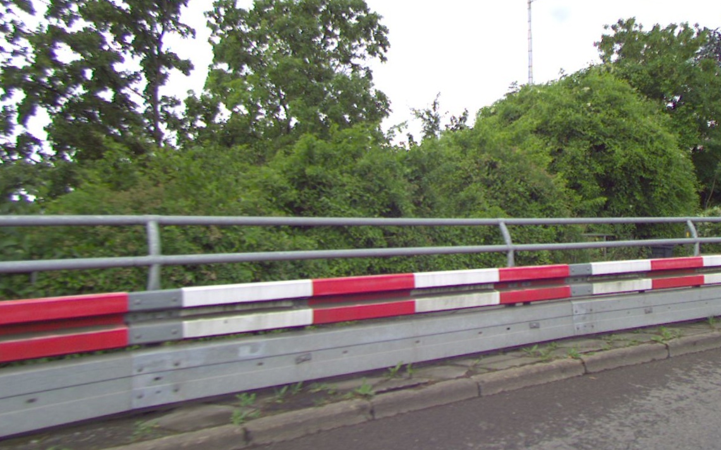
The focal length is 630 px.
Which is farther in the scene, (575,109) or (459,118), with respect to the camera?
(459,118)

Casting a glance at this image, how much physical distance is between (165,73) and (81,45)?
11.2ft

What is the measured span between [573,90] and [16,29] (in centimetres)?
1245

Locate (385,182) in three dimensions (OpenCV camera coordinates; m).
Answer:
(0.37, -0.57, 8.66)

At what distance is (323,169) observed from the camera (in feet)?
30.0

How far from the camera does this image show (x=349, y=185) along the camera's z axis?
8.58 metres

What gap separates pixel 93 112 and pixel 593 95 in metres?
11.7

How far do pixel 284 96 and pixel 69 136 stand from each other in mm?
10827

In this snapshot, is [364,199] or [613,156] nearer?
[364,199]

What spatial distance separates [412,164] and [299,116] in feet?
30.9

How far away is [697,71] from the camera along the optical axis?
3240 cm

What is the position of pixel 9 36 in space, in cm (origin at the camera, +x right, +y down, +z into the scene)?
(-383, -201, 725)

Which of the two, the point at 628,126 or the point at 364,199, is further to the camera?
the point at 628,126

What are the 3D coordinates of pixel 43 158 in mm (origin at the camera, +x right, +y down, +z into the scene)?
(-6161, -1269, 12950)

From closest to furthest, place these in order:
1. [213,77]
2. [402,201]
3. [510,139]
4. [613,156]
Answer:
[402,201] < [510,139] < [613,156] < [213,77]

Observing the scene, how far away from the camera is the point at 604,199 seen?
1481 cm

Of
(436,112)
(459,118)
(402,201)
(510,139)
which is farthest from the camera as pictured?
(459,118)

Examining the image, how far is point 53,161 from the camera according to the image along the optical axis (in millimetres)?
11256

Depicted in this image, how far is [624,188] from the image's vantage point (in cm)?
1491

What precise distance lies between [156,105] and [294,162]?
641cm

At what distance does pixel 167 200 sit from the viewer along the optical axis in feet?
23.1

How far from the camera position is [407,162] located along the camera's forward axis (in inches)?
377

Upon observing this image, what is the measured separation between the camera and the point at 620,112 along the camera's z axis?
15.1m
